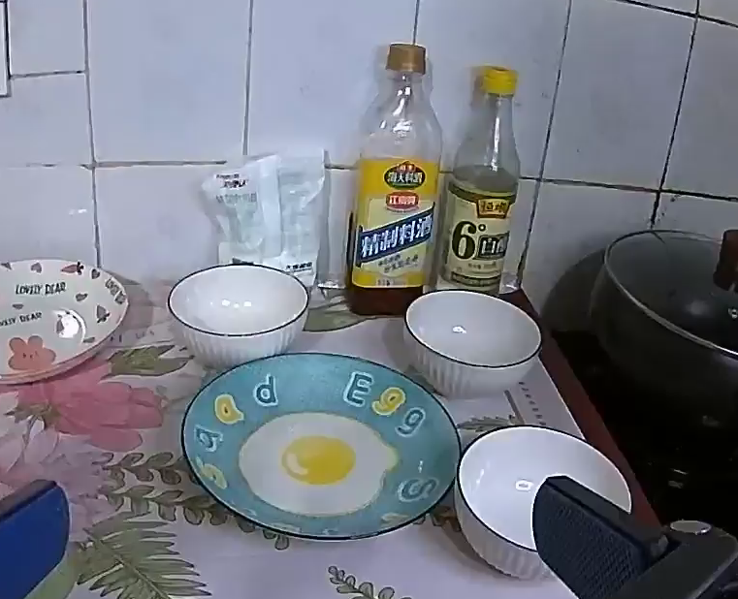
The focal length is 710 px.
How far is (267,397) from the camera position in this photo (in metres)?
0.57

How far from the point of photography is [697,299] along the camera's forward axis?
59.7 centimetres

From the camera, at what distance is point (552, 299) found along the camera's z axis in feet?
2.69

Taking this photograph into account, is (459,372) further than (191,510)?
Yes

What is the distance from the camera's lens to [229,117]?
0.66 metres

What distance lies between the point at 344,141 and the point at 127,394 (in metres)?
0.32

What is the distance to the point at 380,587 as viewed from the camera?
42.9cm

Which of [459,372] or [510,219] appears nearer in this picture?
[459,372]

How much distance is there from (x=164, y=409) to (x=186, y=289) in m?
0.12

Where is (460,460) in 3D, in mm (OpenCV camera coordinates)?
(60, 103, 456)

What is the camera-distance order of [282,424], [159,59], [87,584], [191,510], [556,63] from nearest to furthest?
[87,584] → [191,510] → [282,424] → [159,59] → [556,63]

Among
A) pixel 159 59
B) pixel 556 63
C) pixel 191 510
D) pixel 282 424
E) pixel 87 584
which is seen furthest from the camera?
pixel 556 63

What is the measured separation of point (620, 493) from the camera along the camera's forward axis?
0.45 m

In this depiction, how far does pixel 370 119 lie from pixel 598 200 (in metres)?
0.27

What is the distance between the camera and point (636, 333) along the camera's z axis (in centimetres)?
59.2

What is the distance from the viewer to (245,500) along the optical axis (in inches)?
18.46

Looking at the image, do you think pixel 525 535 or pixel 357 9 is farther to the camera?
pixel 357 9

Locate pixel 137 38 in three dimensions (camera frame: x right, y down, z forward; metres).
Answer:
(-0.208, -0.242, 0.609)

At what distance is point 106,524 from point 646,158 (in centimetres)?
64.7

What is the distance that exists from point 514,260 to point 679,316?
0.24 metres

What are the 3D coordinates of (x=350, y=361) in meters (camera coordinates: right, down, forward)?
(-0.015, 0.050, 0.592)

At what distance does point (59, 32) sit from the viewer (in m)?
0.59

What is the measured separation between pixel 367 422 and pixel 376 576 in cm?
15.1
